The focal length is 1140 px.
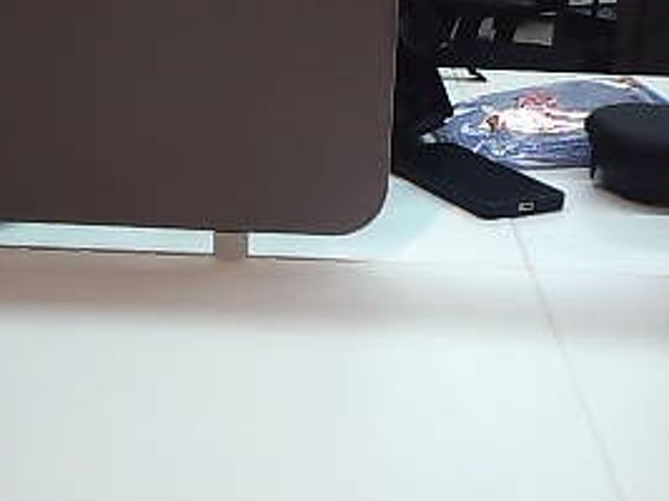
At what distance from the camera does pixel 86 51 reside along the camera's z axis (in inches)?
28.23

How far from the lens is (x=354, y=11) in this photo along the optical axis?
27.51 inches

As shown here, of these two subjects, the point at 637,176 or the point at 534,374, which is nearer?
the point at 534,374

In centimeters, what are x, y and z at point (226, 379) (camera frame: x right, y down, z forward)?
(-5.7, 6.9, 60.7)

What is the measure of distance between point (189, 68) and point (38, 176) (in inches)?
4.98

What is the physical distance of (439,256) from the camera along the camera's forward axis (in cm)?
81.1

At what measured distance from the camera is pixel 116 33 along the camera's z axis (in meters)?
0.711

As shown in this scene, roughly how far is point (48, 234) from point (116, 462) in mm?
324

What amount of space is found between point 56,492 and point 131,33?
0.321 metres

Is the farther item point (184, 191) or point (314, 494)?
point (184, 191)

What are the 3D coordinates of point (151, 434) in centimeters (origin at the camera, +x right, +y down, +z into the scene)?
(-8.8, 8.8, 54.7)

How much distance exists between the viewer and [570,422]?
581mm

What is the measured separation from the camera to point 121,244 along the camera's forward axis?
0.801 metres

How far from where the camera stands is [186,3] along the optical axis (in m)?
0.702

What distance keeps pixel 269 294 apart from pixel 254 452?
0.203m

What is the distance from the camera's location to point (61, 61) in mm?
720

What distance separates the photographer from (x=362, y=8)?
0.698 metres

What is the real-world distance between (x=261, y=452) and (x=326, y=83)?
0.273 metres

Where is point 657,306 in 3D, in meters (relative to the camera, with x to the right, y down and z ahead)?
(0.209, 0.037, 0.735)

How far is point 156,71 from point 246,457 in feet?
0.951

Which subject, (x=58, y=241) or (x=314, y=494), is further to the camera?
(x=58, y=241)
